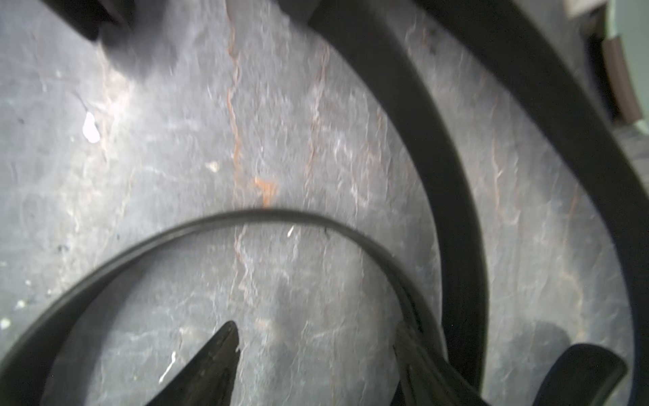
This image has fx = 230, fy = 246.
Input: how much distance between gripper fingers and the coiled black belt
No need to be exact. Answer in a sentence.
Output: The distance from the fingertips to the coiled black belt is 4 centimetres.
